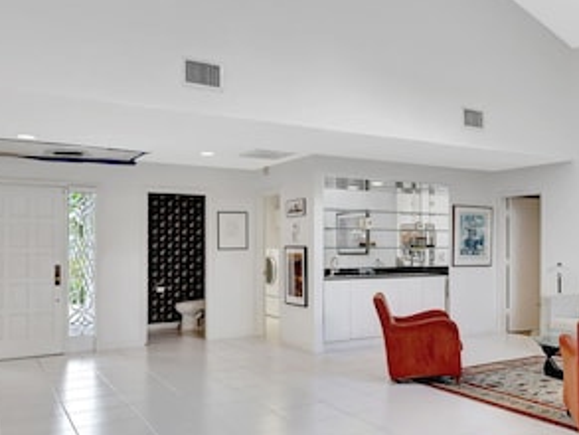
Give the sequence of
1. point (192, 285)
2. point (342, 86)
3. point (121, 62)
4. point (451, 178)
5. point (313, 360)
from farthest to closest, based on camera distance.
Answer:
point (192, 285) → point (451, 178) → point (313, 360) → point (342, 86) → point (121, 62)

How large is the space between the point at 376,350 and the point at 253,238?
2.61 m

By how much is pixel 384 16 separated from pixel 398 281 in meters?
3.57

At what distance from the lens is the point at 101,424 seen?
5003 millimetres

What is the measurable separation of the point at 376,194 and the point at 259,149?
75.0 inches

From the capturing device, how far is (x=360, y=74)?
604cm

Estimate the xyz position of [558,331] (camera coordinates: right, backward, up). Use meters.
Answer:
(2.99, -6.44, -1.27)

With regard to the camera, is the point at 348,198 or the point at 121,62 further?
the point at 348,198

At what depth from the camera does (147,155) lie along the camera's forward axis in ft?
25.8

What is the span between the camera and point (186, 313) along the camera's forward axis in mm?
10097

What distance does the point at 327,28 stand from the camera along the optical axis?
232 inches

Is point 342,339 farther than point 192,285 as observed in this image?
No

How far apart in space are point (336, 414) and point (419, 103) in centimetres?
330

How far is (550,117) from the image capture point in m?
7.41

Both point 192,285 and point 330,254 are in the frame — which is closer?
point 330,254

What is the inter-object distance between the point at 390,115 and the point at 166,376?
3541 mm

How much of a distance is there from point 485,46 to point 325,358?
13.6 ft

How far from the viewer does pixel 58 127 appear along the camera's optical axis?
6.04 meters

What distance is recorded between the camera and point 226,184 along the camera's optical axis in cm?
909

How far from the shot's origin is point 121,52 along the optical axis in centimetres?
502

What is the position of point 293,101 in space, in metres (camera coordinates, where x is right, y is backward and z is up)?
(0.06, -5.69, 1.05)

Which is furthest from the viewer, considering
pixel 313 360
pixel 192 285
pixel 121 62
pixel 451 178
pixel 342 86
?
pixel 192 285

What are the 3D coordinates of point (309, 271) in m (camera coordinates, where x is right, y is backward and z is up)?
(0.28, -7.72, -0.68)
